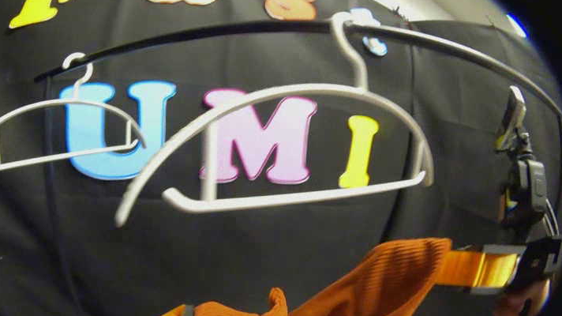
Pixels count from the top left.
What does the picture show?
Empty light-colored hangers hang from a dark rail in front of a black backdrop with colorful letters, with orange ribbed fabric below.
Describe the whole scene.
Two pale hangers hang from a curved-looking dark rail, with a blue U, a pink M and a yellow I on the black backdrop behind them. Orange ribbed fabric is at the bottom, and dark mechanical parts are on the right. The view is distorted as if by a wide-angle lens.
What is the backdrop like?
It is a dark, black fabric-like backdrop with colorful letters on it.
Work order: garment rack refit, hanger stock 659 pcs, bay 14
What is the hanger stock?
659 pcs
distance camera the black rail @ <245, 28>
225 mm
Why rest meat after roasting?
Resting lets the juices settle so that less is lost when the meat is cut.
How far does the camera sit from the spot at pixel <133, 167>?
593 mm
